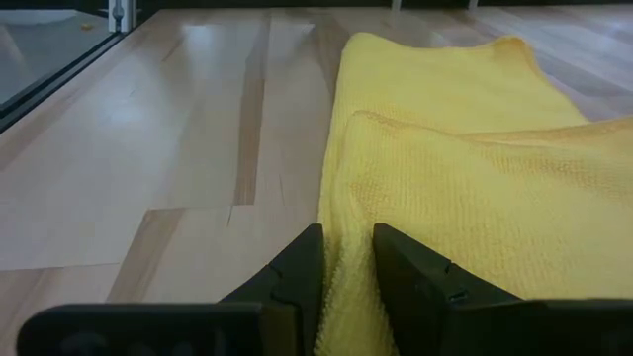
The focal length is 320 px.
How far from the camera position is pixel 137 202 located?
0.134 meters

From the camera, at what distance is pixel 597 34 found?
339 mm

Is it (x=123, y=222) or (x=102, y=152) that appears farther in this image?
(x=102, y=152)

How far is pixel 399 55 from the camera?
0.241m

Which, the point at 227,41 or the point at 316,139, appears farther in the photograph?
the point at 227,41

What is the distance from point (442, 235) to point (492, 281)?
0.021m

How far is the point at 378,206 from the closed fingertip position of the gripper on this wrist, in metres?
0.020

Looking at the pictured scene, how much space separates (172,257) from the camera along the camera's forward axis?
11.2 cm

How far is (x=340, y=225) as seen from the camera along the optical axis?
113 mm

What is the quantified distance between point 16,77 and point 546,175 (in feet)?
1.115

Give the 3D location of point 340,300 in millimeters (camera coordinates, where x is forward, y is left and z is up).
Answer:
(92, -7, -34)

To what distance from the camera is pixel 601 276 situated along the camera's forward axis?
10.4 cm

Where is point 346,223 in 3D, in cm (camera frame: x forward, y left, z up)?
(11.2, -1.0, -1.5)

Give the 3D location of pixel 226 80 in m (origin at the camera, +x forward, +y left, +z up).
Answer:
(0.231, 0.066, 0.071)

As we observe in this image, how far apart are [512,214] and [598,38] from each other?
1.114 feet

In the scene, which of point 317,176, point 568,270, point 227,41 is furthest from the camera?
point 227,41

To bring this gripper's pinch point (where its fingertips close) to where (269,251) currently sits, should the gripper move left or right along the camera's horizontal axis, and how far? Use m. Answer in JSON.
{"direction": "left", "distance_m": 0.028}

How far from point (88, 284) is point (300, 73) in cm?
19.0

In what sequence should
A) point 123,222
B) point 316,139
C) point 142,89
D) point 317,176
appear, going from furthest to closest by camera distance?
1. point 142,89
2. point 316,139
3. point 317,176
4. point 123,222

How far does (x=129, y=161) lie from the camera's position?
0.510ft

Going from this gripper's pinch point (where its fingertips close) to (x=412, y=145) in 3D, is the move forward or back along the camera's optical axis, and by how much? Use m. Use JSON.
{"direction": "forward", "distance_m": 0.039}

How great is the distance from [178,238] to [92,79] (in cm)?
18.4

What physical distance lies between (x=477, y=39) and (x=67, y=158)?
0.356 meters

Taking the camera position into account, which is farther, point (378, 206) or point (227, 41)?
point (227, 41)

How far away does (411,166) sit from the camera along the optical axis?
13.8 cm

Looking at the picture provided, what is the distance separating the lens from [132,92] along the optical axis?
21.4cm

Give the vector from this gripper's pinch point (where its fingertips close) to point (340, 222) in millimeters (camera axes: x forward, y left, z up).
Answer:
(5, 2, 4)
